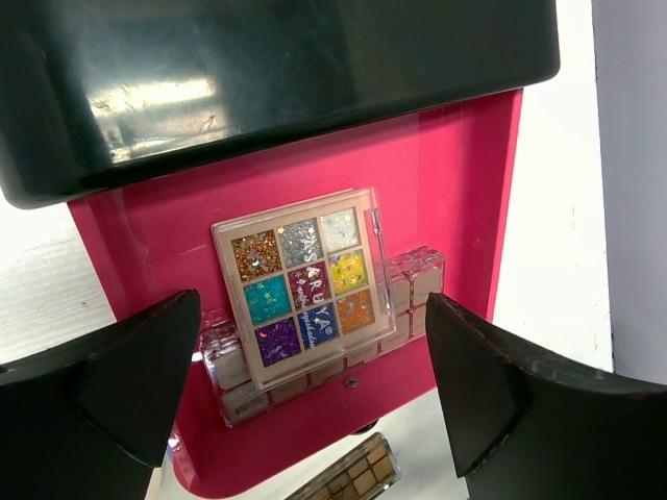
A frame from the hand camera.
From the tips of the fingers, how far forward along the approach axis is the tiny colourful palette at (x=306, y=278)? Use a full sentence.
The tiny colourful palette at (x=306, y=278) lies ahead of the gripper tips, along the gripper axis, by 0.8 inches.

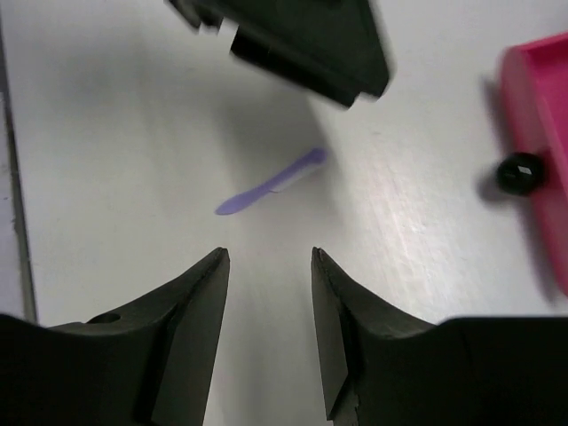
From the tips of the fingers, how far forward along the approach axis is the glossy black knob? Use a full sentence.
The glossy black knob lies ahead of the gripper tips, along the gripper axis, by 3.3 inches.

